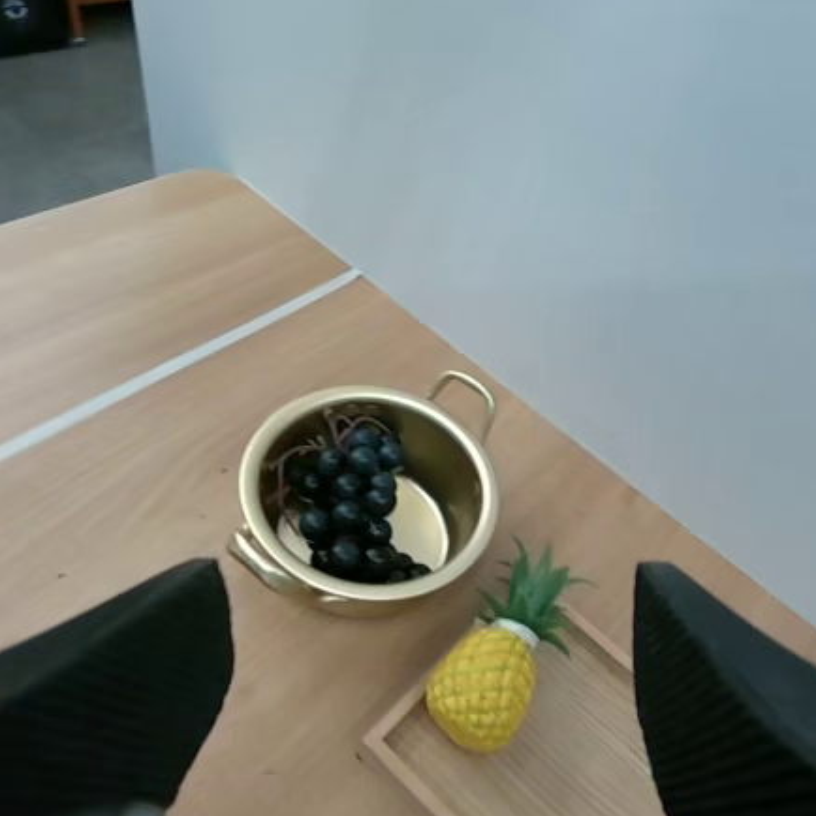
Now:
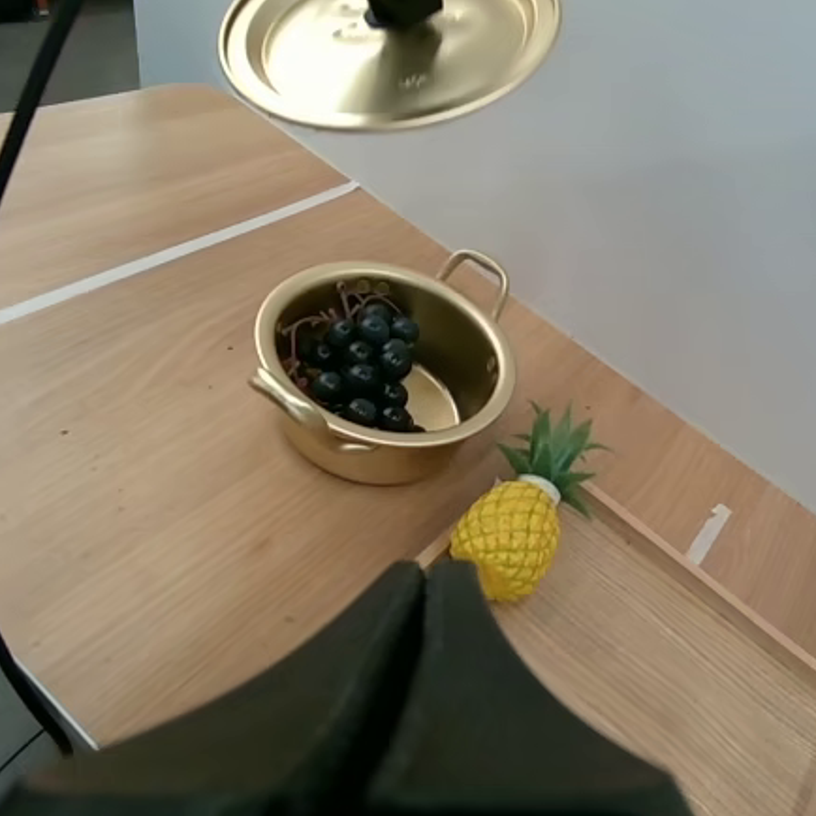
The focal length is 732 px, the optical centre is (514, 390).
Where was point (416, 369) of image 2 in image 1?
[406, 487]
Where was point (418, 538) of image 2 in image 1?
[399, 676]
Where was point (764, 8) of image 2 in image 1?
[748, 148]
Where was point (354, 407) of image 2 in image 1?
[337, 550]
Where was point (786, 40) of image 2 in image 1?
[771, 180]
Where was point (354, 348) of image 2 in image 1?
[342, 481]
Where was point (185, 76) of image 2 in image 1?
[194, 155]
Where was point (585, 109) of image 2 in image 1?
[574, 225]
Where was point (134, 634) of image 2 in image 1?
hidden
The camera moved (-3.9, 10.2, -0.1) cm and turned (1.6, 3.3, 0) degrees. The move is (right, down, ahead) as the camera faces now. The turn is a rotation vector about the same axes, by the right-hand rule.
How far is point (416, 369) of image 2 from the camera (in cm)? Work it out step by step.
Same point in image 1: (406, 487)
Lens distortion: small
With the camera's turn undone = (406, 487) rotated by (-1.6, -3.3, 0) degrees = (362, 509)
Disparity in y = 509 - 369 = 140 px
Pixels from centre = 509 - 390 = 119 px
Depth = (focal length × move down - pixels from centre × move ahead) / disparity = (732 × 10.2 - 119 × (-0.1)) / 140 = (7466.4 - (-11.9)) / 140 = 7478.3 / 140 = 53.4 cm
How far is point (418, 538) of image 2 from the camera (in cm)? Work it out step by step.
Same point in image 1: (399, 676)
Lens distortion: small
With the camera's turn undone = (399, 676) rotated by (-1.6, -3.3, 0) degrees = (354, 703)
Disparity in y = 703 - 538 = 165 px
Pixels from centre = 703 - 390 = 313 px
Depth = (focal length × move down - pixels from centre × move ahead) / disparity = (732 × 10.2 - 313 × (-0.1)) / 165 = (7466.4 - (-31.3)) / 165 = 7497.7 / 165 = 45.4 cm
